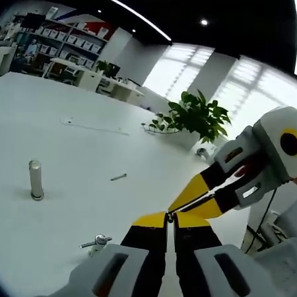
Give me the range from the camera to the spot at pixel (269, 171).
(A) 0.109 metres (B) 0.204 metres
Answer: A
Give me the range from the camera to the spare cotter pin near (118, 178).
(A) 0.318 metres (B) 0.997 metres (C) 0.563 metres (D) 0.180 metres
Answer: A
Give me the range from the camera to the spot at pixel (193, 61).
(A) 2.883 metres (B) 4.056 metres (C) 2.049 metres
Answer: A
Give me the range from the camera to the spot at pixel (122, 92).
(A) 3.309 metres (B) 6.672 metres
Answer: A
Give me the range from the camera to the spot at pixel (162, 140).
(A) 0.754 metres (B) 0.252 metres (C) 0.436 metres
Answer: A
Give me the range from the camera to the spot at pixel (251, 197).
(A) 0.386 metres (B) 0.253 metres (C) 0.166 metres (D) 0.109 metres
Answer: D
